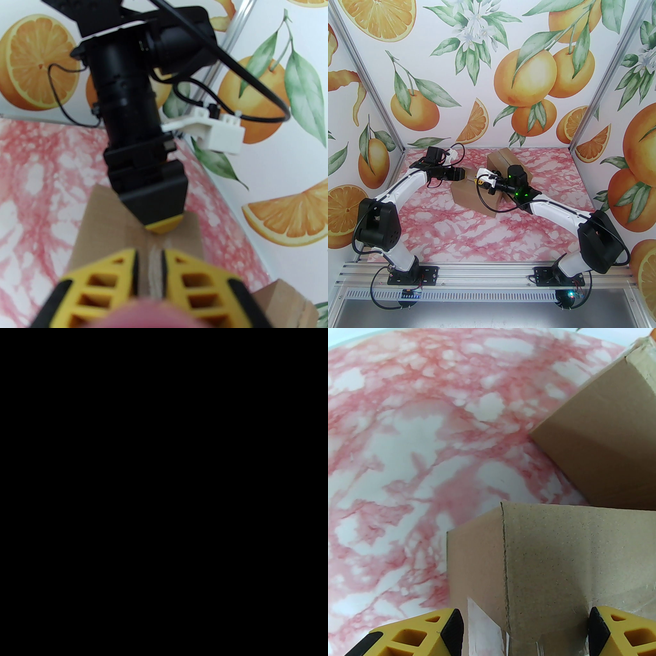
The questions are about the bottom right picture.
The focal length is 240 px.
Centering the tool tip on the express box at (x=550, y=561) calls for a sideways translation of 1.6 centimeters to the right.
